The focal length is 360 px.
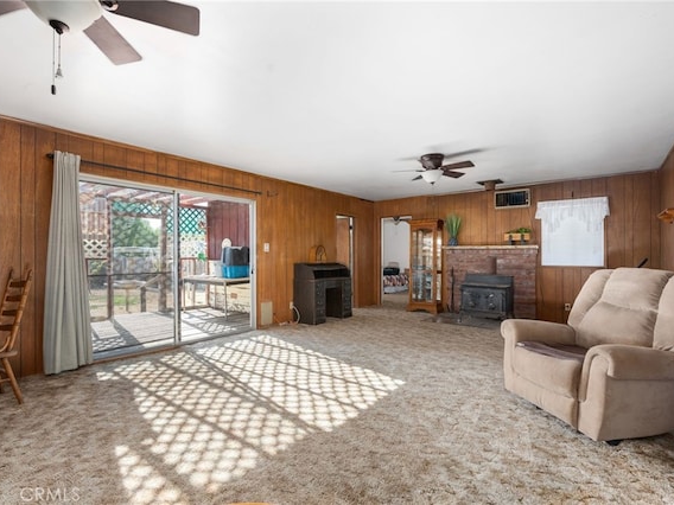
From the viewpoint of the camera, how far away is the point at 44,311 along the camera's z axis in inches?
136

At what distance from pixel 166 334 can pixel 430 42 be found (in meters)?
4.56

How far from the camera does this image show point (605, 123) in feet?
10.9

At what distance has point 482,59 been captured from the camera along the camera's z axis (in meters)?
2.24

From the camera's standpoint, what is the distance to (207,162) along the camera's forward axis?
4.84 meters

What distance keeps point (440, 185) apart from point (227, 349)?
4.50m

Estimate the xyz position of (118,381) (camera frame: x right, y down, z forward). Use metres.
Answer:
(-1.99, 1.17, 3.29)

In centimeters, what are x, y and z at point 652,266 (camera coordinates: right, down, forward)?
(471, 20, 520)

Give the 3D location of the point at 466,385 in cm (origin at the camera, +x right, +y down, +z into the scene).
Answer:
(113, 116, 307)

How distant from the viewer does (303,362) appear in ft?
12.5

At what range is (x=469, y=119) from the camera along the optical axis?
3.23 meters

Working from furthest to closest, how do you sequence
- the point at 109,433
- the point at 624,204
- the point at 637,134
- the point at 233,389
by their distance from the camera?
1. the point at 624,204
2. the point at 637,134
3. the point at 233,389
4. the point at 109,433

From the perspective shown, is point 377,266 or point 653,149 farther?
point 377,266

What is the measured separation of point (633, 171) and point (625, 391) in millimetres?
4673

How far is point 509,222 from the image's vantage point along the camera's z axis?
6371mm

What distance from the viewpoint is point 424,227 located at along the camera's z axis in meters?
7.15

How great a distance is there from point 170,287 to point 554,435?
14.0 ft

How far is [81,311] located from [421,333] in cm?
411

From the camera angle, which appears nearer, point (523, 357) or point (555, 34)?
point (555, 34)

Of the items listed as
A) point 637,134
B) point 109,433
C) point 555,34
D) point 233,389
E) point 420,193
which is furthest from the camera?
point 420,193

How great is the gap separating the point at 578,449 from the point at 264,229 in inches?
182

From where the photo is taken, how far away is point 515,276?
6118 mm
